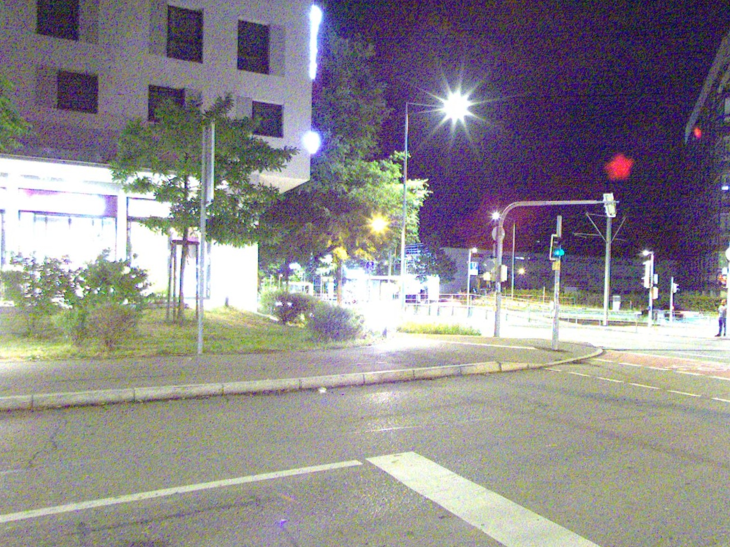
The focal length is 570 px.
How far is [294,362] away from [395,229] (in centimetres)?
2648

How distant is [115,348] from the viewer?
9.21 m

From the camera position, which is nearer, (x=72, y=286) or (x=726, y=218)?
(x=72, y=286)

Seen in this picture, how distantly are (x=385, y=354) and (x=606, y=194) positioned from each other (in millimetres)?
18873

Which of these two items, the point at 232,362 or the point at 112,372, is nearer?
the point at 112,372

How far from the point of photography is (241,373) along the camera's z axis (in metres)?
7.90

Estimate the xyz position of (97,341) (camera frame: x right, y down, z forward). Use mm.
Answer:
(-4506, 1099, 9555)

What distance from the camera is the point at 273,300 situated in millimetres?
17356

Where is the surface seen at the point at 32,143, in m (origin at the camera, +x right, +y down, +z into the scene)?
(-9.32, -3.50, 16.13)

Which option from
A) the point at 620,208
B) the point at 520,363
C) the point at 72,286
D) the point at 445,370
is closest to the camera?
the point at 445,370

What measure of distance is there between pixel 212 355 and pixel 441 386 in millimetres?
3679

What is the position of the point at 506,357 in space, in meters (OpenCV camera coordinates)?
(2.74, 1.57, 10.85)

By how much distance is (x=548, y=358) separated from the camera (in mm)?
12220

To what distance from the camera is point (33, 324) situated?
468 inches

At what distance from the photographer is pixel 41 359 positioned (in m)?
8.17

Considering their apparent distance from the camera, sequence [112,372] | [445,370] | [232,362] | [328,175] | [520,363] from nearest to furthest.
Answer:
[112,372]
[232,362]
[445,370]
[520,363]
[328,175]

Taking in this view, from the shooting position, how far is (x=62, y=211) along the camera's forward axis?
63.1ft

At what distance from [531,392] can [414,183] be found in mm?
26180

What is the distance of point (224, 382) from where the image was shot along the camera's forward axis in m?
7.47

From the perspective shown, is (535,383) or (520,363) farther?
(520,363)

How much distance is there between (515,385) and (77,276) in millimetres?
8530

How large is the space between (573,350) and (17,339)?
11735 mm

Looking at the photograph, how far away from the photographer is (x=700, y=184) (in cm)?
6630
